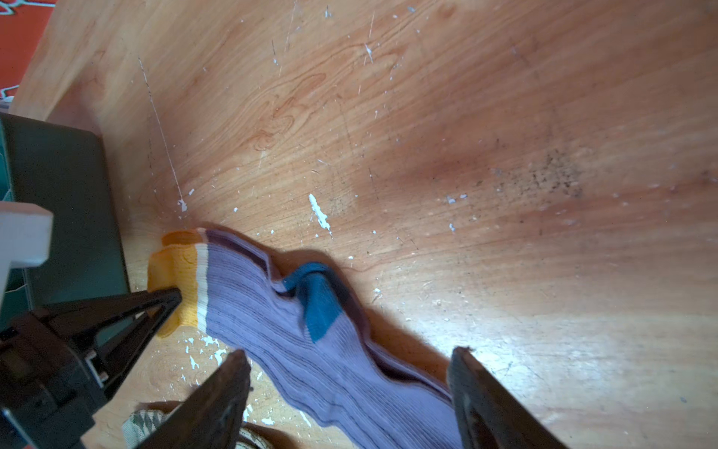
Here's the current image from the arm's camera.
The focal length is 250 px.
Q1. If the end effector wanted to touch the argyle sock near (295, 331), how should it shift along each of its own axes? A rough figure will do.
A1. 0.04 m left, 0.07 m down and 0.07 m forward

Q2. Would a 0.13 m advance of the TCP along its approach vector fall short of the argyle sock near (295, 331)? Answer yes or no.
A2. no

